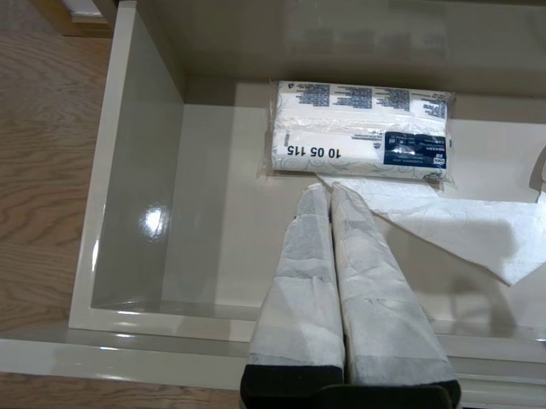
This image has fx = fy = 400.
The photo shows the open drawer @ (139,194), relative to the tissue pack, on the left.
Sliding the open drawer @ (139,194) over to the tissue pack would move it in the image in this vertical direction: up.
